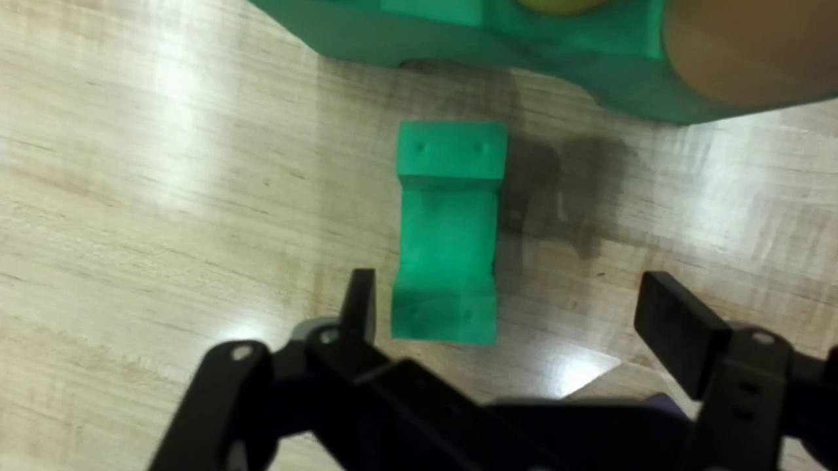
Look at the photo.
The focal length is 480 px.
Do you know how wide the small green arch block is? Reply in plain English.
Width-wise, the small green arch block comes in at 36 millimetres.

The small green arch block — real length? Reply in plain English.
At full length, the small green arch block measures close to 76 millimetres.

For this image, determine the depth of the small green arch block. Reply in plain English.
Judging by eye, the small green arch block is 180 millimetres from the camera.

